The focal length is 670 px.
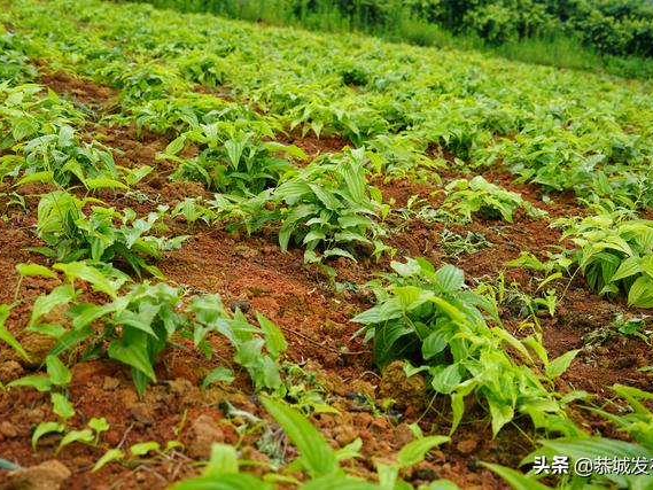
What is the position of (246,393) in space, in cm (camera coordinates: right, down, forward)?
(-23, 42, 189)

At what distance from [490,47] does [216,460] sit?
36.6 ft

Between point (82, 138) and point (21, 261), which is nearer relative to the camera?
point (21, 261)

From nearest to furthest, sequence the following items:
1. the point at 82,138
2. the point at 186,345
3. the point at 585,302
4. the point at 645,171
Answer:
the point at 186,345, the point at 585,302, the point at 82,138, the point at 645,171

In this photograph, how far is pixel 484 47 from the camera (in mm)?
11327

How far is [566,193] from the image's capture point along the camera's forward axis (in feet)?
13.4

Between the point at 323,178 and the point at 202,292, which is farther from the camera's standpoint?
the point at 323,178

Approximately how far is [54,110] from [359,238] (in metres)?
1.86

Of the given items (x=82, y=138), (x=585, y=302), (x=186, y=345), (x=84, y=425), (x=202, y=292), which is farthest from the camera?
(x=82, y=138)

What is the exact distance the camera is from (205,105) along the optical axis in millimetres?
3963

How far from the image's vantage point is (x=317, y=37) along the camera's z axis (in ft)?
30.4

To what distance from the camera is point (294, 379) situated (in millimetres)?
2006

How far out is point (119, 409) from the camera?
1697 millimetres

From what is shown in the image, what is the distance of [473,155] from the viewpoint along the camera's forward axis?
180 inches

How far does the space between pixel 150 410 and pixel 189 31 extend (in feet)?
21.6

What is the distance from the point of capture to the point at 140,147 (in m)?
3.65

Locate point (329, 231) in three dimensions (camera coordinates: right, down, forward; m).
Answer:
(0.01, -0.06, 2.89)

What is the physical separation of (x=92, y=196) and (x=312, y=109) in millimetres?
1785

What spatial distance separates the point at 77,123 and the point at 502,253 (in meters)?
2.51

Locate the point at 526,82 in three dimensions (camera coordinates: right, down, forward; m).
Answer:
(2.40, -1.96, 8.03)

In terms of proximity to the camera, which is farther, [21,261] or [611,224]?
[611,224]

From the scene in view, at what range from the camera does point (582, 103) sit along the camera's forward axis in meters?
6.91

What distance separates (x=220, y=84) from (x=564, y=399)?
4231 mm
